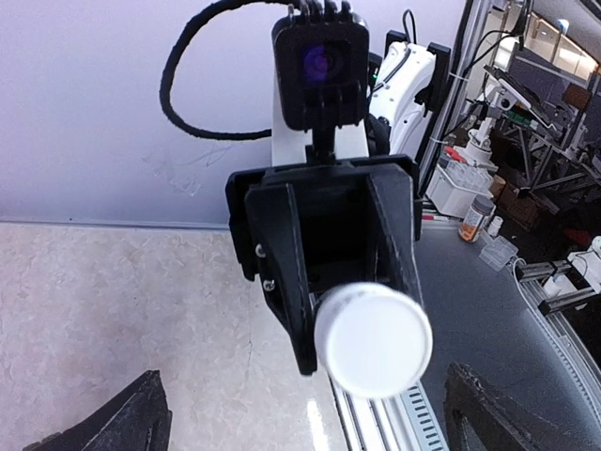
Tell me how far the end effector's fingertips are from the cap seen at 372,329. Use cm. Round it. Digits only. 3
